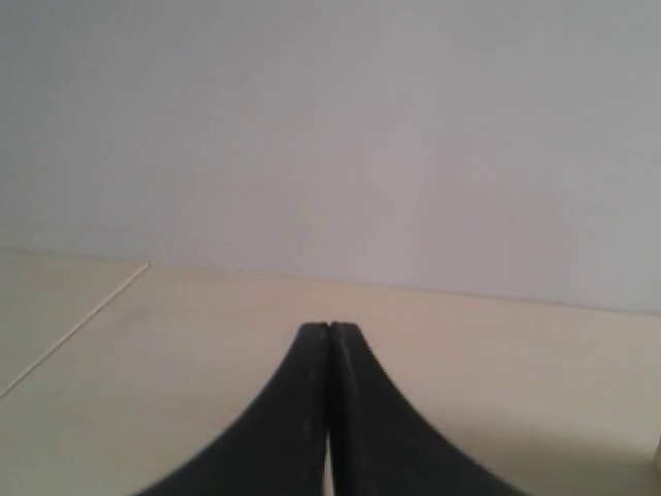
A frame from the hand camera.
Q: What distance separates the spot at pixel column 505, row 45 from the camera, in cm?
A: roughly 58.9 cm
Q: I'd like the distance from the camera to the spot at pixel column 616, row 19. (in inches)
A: roughly 22.2 in
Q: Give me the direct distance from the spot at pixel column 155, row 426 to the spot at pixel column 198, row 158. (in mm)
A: roughly 354 mm
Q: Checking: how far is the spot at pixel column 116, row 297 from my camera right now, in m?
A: roughly 0.673 m
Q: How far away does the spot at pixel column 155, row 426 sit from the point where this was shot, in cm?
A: roughly 46.1 cm
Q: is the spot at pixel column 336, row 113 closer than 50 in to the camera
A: yes
